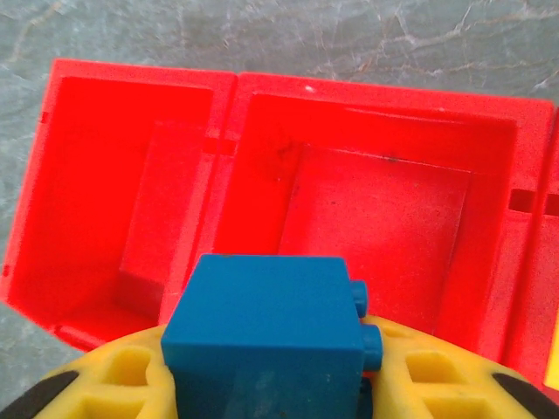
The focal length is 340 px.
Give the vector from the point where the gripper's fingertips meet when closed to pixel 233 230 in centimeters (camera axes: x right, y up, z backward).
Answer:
(-2.3, 2.4, -6.6)

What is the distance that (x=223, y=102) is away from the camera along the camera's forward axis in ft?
0.497

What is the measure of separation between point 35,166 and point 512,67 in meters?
0.270

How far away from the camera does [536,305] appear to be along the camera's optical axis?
0.346ft

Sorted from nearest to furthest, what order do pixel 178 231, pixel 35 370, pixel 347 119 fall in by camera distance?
pixel 347 119 → pixel 178 231 → pixel 35 370

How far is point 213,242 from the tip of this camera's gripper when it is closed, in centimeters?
6.4

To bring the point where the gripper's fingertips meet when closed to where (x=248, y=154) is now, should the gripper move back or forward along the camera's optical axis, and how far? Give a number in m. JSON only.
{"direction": "forward", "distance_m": 0.063}

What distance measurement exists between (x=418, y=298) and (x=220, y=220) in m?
0.118

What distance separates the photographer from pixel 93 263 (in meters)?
0.235

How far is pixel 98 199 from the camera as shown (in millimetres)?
228

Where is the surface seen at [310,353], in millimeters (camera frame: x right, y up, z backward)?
(5, -28, -64)

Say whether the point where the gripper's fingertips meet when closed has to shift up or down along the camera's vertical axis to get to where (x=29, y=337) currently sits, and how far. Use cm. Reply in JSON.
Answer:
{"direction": "down", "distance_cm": 7.6}

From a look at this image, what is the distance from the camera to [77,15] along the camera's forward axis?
0.306 metres

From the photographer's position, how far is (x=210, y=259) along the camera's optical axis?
0.090 meters

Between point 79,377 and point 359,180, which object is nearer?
point 79,377

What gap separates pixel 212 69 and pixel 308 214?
0.432ft

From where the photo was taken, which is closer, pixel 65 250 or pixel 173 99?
pixel 173 99

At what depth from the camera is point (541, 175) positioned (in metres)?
0.109

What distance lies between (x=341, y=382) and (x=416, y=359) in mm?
17

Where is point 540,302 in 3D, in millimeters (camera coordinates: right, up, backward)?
(80, -30, -105)

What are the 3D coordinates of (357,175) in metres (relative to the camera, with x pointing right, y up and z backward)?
(0.045, 0.018, -0.204)

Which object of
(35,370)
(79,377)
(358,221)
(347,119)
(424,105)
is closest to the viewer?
(79,377)

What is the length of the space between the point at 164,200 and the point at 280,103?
140 mm

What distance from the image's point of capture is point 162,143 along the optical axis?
0.256 m

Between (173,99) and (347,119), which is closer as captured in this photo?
(347,119)

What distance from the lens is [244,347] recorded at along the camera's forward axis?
0.064 m

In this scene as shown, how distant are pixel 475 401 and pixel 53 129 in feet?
0.737
